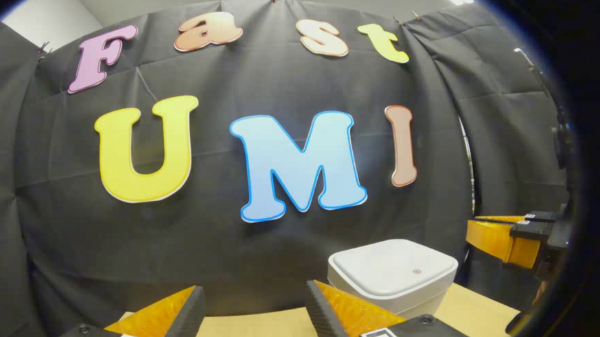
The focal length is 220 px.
<question>What is the depth separation between the spot at pixel [189, 112] and the spot at pixel [418, 148], the farther of the two?
(1) 18.2 inches (2) 12.8 inches (3) 9.0 inches (4) 6.4 inches</question>
<answer>(4) 6.4 inches</answer>
<question>Depth estimate for the spot at pixel [353, 40], please.
(1) 11.6 inches (2) 54.7 inches (3) 25.3 inches (4) 5.4 inches</question>
<answer>(3) 25.3 inches</answer>
<question>Quick one: depth of the spot at pixel [306, 139]?
(1) 23.4 inches (2) 11.6 inches</question>
<answer>(1) 23.4 inches</answer>
<question>If I drew a straight line from the spot at pixel [243, 260] to the spot at pixel [353, 40], how long would it be?
(1) 34.9 inches (2) 16.5 inches</question>
<answer>(1) 34.9 inches</answer>
<question>Let me know the depth of the spot at pixel [276, 250].
(1) 48.0 inches (2) 22.1 inches</question>
<answer>(2) 22.1 inches</answer>
<question>Distance between the spot at pixel [418, 148] and the spot at pixel [329, 86] please
(1) 14.9 inches (2) 24.0 inches</question>
<answer>(1) 14.9 inches</answer>
<question>At what distance from the camera does the spot at pixel [243, 260] appear?
(1) 21.2 inches (2) 13.7 inches (3) 32.8 inches</question>
<answer>(1) 21.2 inches</answer>
<question>How far from the camera would you say the spot at pixel [329, 86] is?
(1) 24.2 inches (2) 9.8 inches (3) 15.4 inches</question>
<answer>(1) 24.2 inches</answer>
